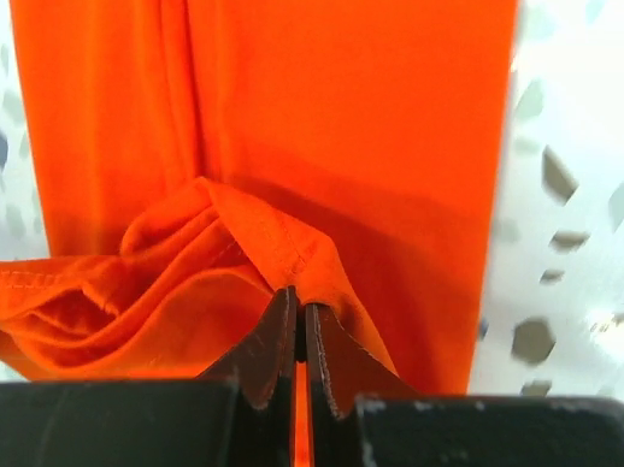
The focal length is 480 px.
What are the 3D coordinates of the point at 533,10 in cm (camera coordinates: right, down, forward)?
(7.0, -7.0, 15.0)

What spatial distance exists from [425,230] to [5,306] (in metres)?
0.156

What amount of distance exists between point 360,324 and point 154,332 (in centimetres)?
7.8

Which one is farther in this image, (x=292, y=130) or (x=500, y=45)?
(x=292, y=130)

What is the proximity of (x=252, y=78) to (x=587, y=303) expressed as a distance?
14.7 centimetres

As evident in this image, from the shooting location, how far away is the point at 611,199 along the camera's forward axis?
0.503 ft

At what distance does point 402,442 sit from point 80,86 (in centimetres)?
23.0

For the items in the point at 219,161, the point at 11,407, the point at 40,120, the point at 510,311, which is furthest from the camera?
the point at 40,120

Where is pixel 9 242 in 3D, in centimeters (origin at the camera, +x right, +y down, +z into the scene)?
(-18.1, 0.5, 27.7)

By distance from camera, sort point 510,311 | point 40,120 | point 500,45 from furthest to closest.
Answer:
point 40,120 → point 510,311 → point 500,45

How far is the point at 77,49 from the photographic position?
8.34 inches

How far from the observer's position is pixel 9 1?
0.225 m

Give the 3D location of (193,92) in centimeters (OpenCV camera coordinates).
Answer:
(-5.0, -5.9, 19.8)

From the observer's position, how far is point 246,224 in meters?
0.165

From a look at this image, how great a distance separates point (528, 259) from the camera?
168mm

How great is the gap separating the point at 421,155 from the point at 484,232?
3.5 centimetres

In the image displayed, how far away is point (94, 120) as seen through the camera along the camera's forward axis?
0.214m

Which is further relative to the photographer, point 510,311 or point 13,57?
point 13,57

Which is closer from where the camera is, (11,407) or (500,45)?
(11,407)

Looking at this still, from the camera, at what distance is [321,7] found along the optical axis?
0.557ft

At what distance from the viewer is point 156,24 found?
0.192m

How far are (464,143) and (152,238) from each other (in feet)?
0.437

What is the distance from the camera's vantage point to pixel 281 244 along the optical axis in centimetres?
15.7
